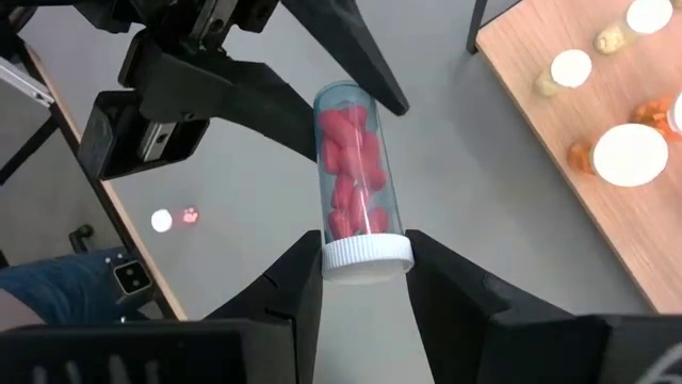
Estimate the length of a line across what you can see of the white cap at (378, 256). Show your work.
True span: about 2.3 cm
Edge pixels: (323, 262), (412, 253)
Span in the image = sqrt((412 - 323)^2 + (262 - 253)^2) = 89 px
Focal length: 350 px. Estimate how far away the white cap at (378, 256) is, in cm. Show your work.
Distance = focal length * true span / span in the image = 350 * 2.3 / 89 = 9.0 cm
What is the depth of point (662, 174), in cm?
29.5
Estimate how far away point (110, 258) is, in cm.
48.9
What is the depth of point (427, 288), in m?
0.08
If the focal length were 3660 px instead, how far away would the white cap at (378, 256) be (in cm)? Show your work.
Distance = focal length * true span / span in the image = 3660 * 2.3 / 89 = 94.6 cm
